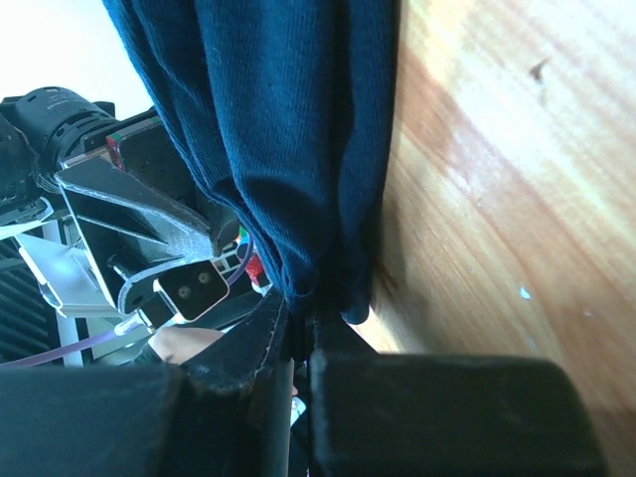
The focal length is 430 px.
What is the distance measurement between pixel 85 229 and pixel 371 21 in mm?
195

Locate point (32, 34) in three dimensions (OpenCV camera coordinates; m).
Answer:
(-0.425, -0.304, 0.627)

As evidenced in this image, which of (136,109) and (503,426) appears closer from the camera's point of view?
(503,426)

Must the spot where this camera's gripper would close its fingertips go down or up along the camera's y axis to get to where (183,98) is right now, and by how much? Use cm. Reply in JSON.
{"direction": "up", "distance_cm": 5.2}

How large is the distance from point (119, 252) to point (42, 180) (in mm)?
93

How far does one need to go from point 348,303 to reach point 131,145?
0.457ft

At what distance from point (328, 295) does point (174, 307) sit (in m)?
0.206

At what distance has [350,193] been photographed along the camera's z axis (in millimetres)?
93

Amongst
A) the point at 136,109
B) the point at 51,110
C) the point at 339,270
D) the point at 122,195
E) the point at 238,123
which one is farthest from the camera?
the point at 136,109

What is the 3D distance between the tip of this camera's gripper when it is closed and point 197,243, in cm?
5.3

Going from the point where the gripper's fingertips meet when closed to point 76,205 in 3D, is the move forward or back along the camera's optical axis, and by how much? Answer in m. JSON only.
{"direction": "forward", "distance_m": 0.046}

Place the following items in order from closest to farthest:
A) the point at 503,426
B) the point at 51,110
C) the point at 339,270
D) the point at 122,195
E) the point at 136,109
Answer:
1. the point at 503,426
2. the point at 339,270
3. the point at 122,195
4. the point at 51,110
5. the point at 136,109

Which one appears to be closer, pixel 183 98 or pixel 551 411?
pixel 551 411

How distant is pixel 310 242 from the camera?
0.100m

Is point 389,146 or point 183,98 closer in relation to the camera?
point 389,146

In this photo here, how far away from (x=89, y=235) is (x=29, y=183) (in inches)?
3.64

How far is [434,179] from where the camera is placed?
0.231 feet

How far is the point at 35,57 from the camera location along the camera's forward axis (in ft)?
2.147

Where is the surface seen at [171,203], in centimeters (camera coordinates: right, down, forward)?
(-6.0, -1.5, 17.5)

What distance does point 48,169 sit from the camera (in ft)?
0.847

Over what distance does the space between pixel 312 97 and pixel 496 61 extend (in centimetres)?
3.8

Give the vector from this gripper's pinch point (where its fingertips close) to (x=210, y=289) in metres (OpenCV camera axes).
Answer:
(-0.073, 0.020, 0.163)

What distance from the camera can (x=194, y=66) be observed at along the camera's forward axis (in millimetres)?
98

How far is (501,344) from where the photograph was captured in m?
0.072

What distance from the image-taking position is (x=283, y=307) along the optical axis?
11.4 cm

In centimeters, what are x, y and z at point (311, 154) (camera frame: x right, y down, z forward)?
(-0.1, -1.7, 8.5)

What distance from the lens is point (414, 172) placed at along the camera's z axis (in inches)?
3.00
